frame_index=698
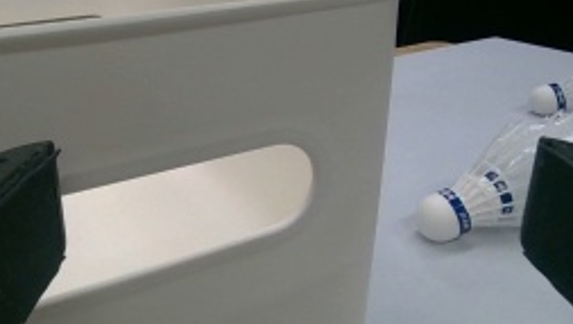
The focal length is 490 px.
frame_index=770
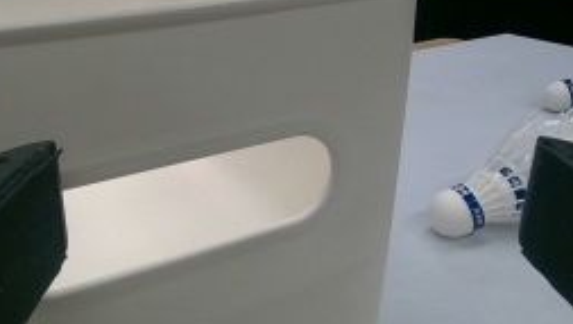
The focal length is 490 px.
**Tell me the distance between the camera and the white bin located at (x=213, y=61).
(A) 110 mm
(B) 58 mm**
A

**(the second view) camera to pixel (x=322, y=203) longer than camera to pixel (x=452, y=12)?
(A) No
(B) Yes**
A

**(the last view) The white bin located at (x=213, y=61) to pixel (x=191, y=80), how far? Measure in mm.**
7 mm

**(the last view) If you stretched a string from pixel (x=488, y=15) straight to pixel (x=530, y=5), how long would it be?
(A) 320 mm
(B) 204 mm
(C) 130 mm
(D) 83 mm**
C

